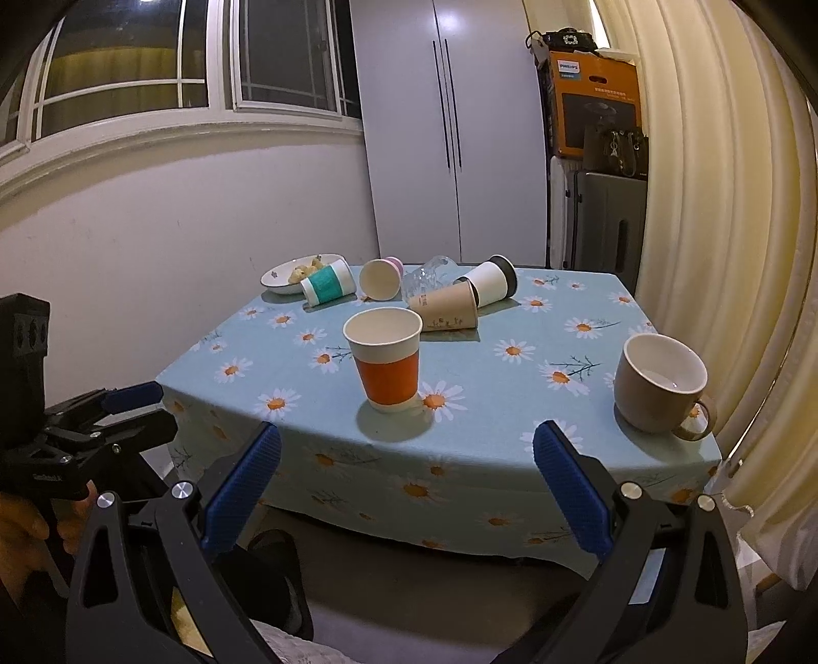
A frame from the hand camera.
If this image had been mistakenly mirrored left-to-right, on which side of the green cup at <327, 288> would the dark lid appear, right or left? left
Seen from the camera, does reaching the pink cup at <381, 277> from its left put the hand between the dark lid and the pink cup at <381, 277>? no
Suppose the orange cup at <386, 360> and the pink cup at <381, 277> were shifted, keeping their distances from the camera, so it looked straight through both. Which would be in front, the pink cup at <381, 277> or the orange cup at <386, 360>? the orange cup
